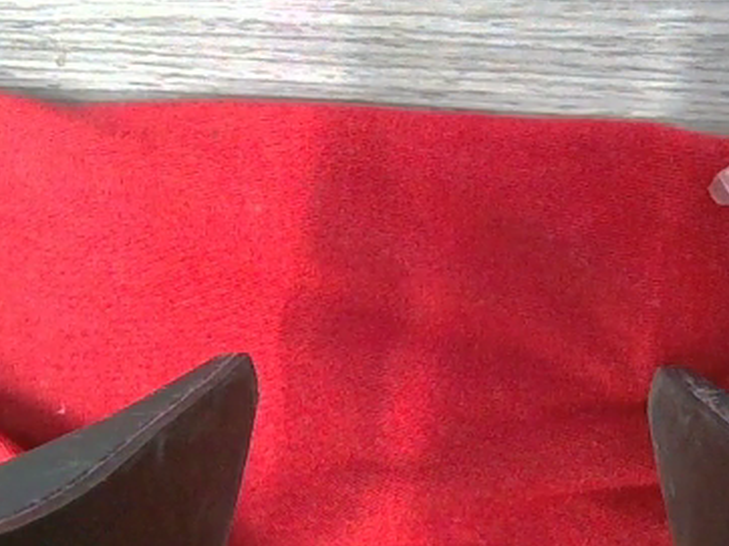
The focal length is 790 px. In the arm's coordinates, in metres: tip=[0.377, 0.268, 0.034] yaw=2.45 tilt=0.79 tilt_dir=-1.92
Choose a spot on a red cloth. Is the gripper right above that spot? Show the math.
Red cloth: at (456, 293)
Spot straight below the gripper: (462, 375)
Offset right in the image ≈ -0.002 m
Offset up in the image ≈ 0.017 m
Image right, in the arm's axes = (cos(yaw), sin(yaw)) = (cos(2.45), sin(2.45)) = (-0.770, 0.638)
Image up, in the arm's axes = (-sin(yaw), cos(yaw)) = (-0.638, -0.770)
Move = offset right × image right + offset up × image up = -0.002 × (-0.770, 0.638) + 0.017 × (-0.638, -0.770) = (-0.009, -0.014) m
Target = tip + move = (0.377, 0.268) + (-0.009, -0.014) = (0.368, 0.254) m
Length of the move = √((-0.009)² + (-0.014)²) = 0.017 m
Lined up (within 0.02 m)? 0.017 < 0.02, so yes
